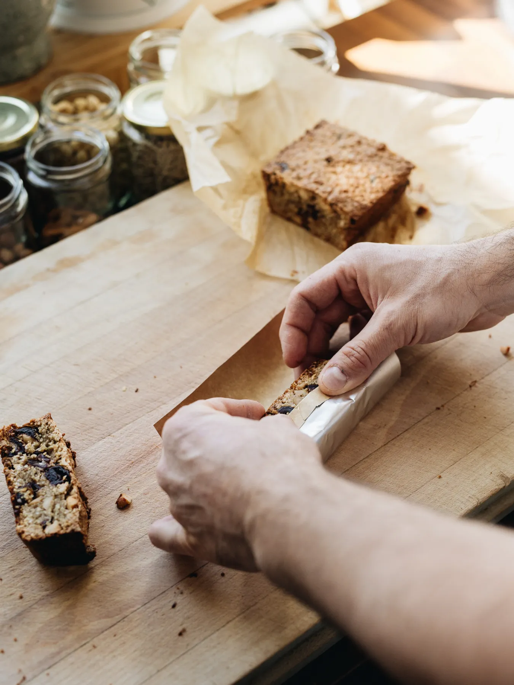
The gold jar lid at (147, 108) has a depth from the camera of 34.8 inches.
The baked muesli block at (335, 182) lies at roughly 32.9 inches from the camera.
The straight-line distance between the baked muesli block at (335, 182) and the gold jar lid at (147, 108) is 7.7 inches.
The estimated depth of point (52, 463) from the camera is 26.4 inches.
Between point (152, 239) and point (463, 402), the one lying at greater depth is point (152, 239).
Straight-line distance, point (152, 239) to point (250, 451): 12.3 inches.
